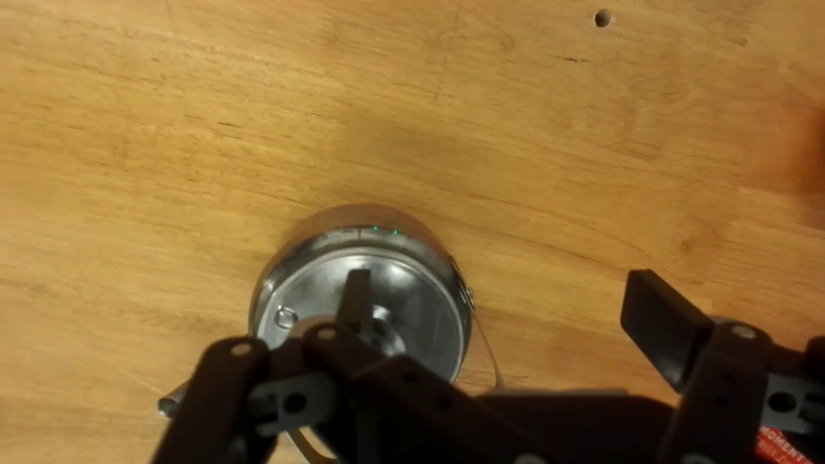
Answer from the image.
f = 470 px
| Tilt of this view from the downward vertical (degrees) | 16° |
